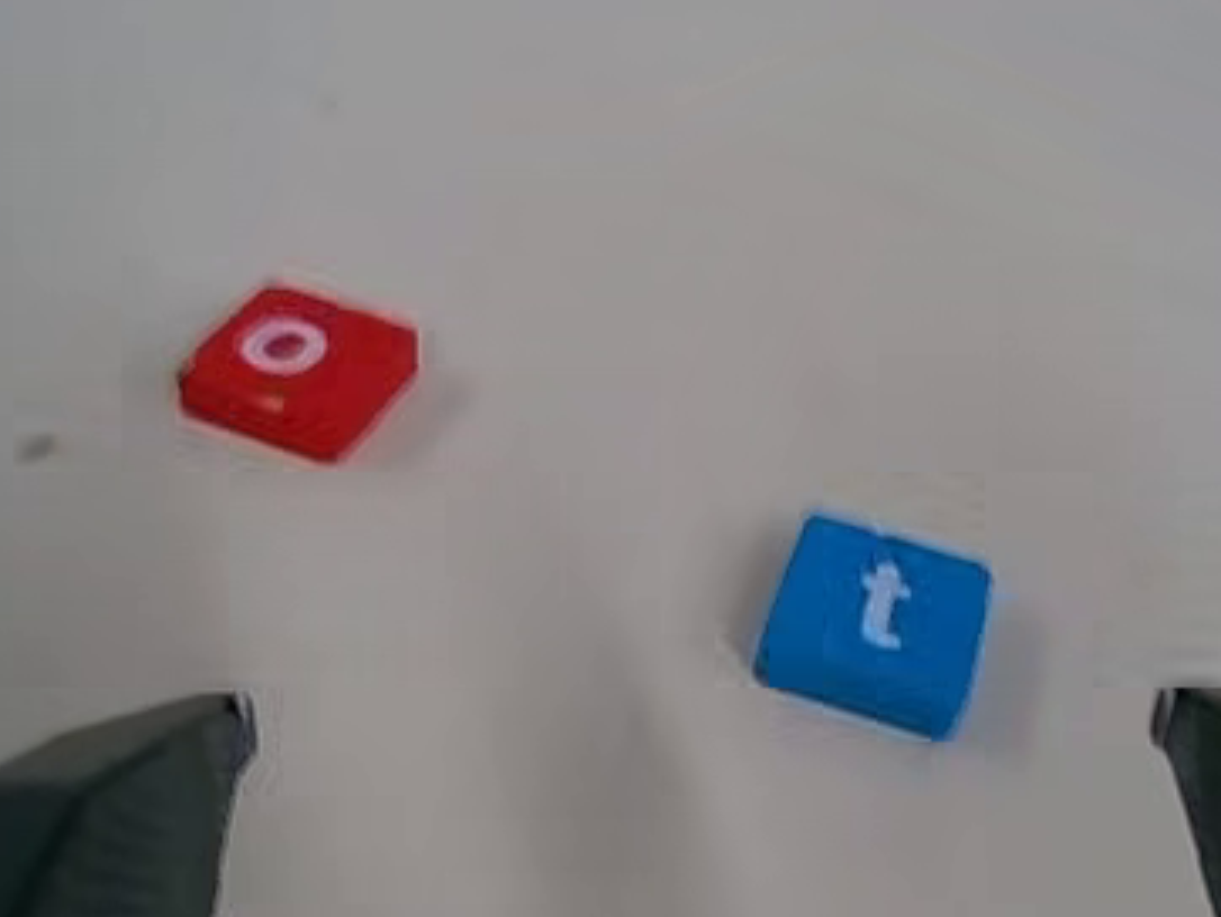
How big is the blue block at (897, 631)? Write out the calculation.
Actual size ≈ 3.1 cm
Endpoints: (776, 592), (975, 657)
Size in the image = √((975 − 776)² + (657 − 592)²) = 209 px
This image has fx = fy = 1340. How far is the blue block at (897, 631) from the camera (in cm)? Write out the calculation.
Distance from the camera = focal length × actual size ÷ size in the image = 1340 × 3.1 ÷ 209 = 19.9 cm
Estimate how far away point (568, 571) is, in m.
0.21
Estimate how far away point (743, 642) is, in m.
0.21
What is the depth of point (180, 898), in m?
0.09
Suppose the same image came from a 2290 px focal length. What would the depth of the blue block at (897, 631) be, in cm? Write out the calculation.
Distance from the camera = focal length × actual size ÷ size in the image = 2290 × 3.1 ÷ 209 = 34.0 cm
